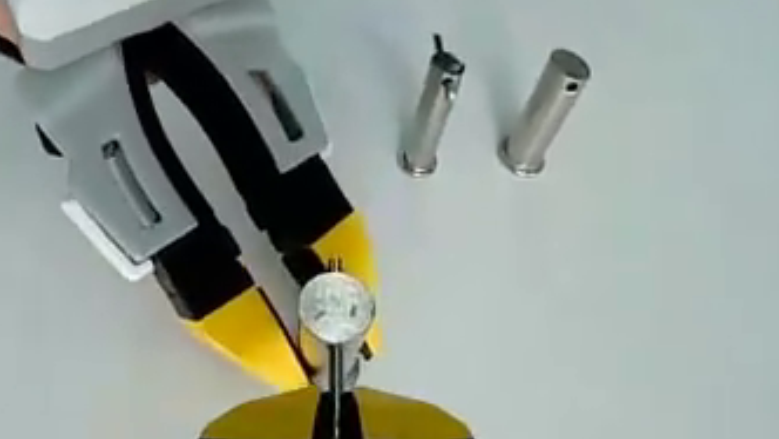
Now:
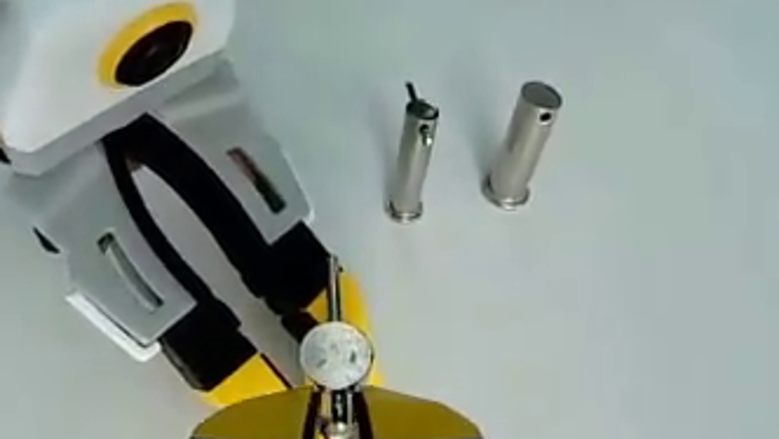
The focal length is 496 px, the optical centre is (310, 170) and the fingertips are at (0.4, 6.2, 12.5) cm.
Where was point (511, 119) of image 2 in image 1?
[536, 84]
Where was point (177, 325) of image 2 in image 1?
[173, 244]
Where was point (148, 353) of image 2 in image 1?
[140, 272]
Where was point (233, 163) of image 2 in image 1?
[254, 84]
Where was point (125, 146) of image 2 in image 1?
[144, 58]
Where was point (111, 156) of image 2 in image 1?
[128, 62]
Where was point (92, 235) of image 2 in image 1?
[97, 140]
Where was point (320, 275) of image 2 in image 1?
[329, 215]
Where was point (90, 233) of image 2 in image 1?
[95, 137]
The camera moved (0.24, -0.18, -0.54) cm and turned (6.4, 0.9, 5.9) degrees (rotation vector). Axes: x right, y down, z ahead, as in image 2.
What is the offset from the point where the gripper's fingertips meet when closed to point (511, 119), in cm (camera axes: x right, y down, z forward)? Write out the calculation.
Match in image 1: (536, 84)
Lens distortion: too large to triangulate
Depth by eye ~ 21.4 cm
Right of the camera ~ 9.2 cm
Down from the camera ~ -2.3 cm
Offset = (right, down, depth) - fingertips = (9.2, -2.3, 21.4) - (0.4, 6.2, 12.5) = (8.8, -8.5, 8.9) cm
Would the fingertips close on that exact spot? no
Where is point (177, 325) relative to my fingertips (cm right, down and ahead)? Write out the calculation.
Match in image 1: (173, 244)
Lens distortion: small
Corrected for the turn = (173, 244) rotated by (-6.4, -0.9, -5.9) degrees = (173, 317)
Shift in y = 317 - 325 = -8 px, too small to triangulate
Depth by eye ~ 13.7 cm
Right of the camera ~ -3.9 cm
Down from the camera ~ 4.5 cm
Offset = (right, down, depth) - fingertips = (-3.9, 4.5, 13.7) - (0.4, 6.2, 12.5) = (-4.3, -1.7, 1.2) cm
Would the fingertips close on that exact spot? maybe
